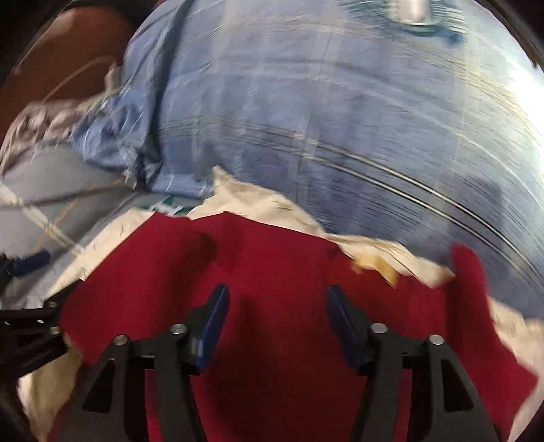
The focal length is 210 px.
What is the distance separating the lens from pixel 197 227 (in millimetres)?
183

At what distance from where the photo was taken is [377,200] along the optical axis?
0.636 ft

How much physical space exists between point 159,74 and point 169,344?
38.9 centimetres

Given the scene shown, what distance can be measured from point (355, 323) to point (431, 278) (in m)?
0.16

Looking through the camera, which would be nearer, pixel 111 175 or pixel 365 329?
pixel 365 329

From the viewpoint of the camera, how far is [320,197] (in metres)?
0.22

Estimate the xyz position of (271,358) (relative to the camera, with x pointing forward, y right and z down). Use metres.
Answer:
(0.115, -0.001, 0.088)

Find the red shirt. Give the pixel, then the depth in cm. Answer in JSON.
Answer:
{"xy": [272, 272], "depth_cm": 16.7}

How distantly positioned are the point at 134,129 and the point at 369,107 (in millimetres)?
357

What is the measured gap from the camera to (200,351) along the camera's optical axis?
6.5 centimetres

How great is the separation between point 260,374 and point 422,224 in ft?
0.66

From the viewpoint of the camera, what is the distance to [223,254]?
0.17 m

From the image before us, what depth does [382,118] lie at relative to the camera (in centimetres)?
16.9

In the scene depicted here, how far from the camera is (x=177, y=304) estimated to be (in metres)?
0.13

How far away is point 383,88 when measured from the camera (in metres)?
0.16

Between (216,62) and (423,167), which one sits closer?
(423,167)

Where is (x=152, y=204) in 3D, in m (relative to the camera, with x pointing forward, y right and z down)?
(0.316, -0.204, -0.030)
